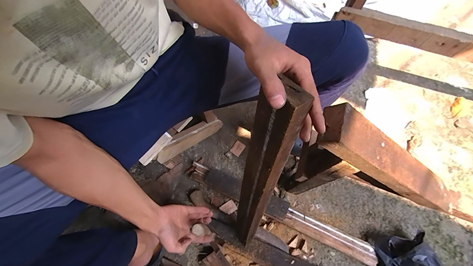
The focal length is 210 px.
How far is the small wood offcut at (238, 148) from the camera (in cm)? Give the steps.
Edge pixels: (242, 142), (233, 154)
True size ≈ 5.6 cm
Apparent size = √((242 − 233)² + (154 − 142)²) = 15 px
Depth = focal length × true size ÷ apparent size = 210 × 5.6 ÷ 15 = 78.4 cm
